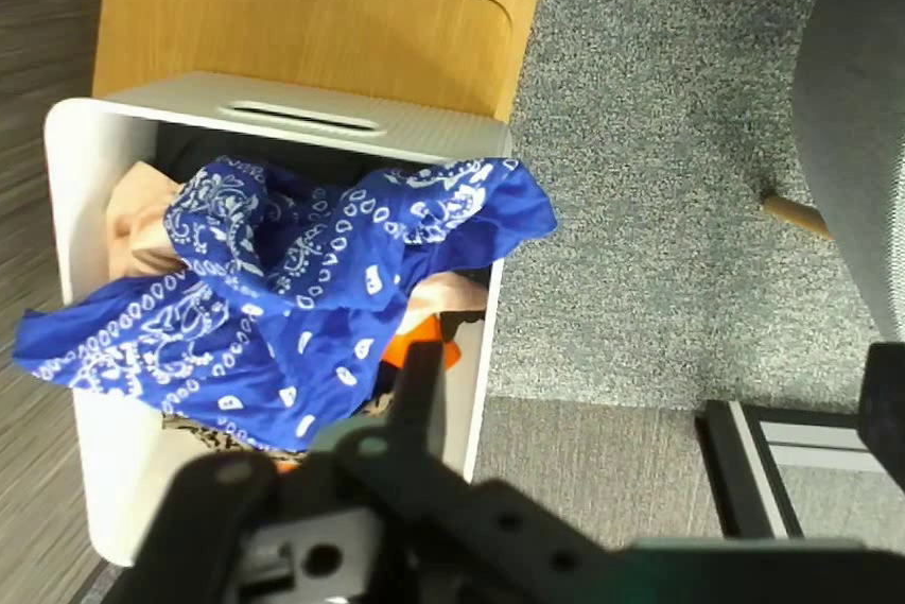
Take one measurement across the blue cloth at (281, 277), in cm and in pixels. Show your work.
Actual size ≈ 19.0 cm
Opposite edges: (196, 175), (372, 387)
Size in the image = √((372 − 196)² + (387 − 175)²) = 276 px
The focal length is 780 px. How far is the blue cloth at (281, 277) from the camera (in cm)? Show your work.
Distance from the camera = focal length × actual size / size in the image = 780 × 19.0 / 276 = 53.7 cm
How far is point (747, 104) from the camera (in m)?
1.277
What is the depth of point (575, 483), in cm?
157.9
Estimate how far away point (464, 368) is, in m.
0.660
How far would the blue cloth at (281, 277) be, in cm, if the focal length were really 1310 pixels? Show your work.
Distance from the camera = focal length × actual size / size in the image = 1310 × 19.0 / 276 = 90.2 cm
